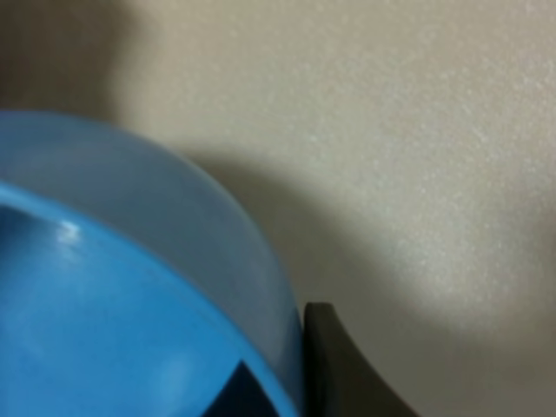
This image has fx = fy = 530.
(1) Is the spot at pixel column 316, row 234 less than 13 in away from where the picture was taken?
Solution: Yes
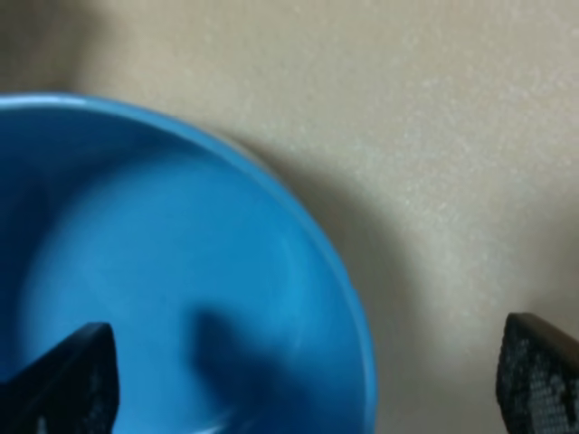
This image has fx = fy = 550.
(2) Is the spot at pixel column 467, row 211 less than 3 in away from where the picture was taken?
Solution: No
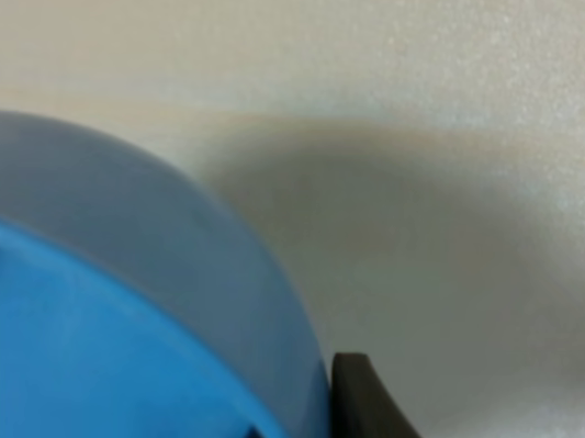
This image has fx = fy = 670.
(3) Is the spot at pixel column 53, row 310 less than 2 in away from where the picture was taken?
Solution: No
